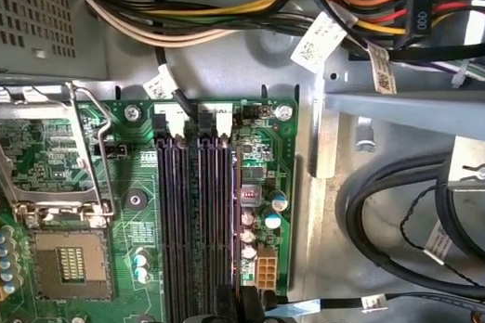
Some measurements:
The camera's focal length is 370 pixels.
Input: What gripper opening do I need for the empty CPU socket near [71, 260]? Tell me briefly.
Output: The real-world width of the empty CPU socket near [71, 260] is close to 4.0 cm.
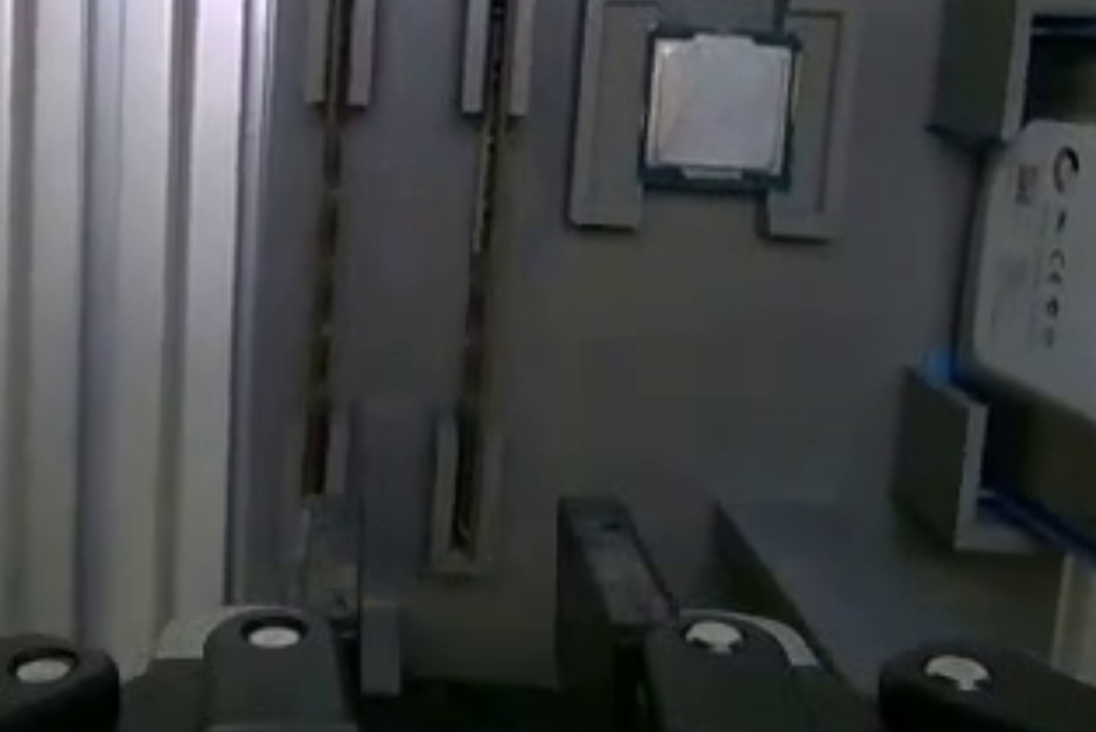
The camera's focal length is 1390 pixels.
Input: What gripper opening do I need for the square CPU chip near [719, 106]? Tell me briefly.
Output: The real-world width of the square CPU chip near [719, 106] is close to 3.2 cm.
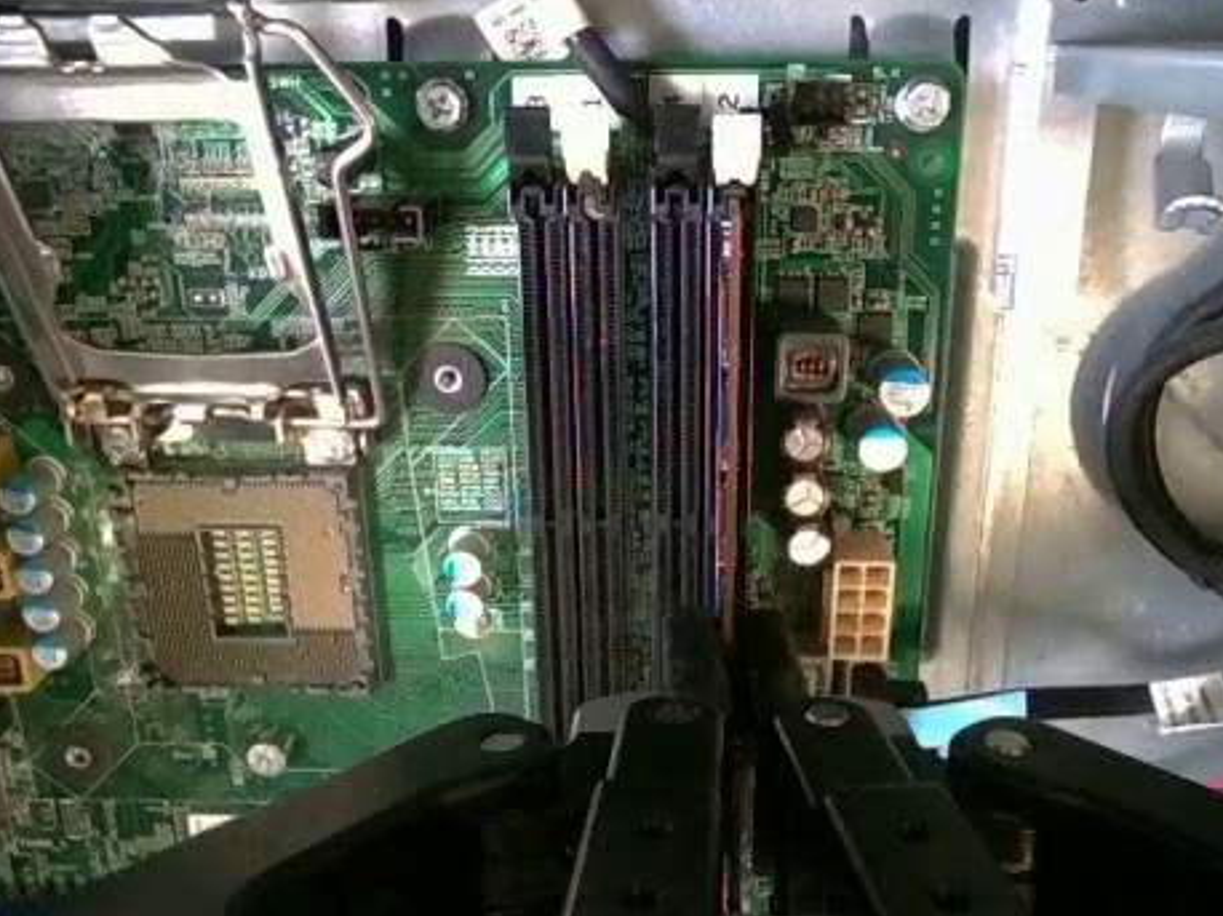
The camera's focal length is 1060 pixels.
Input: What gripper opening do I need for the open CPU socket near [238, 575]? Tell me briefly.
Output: The real-world width of the open CPU socket near [238, 575] is close to 3.9 cm.
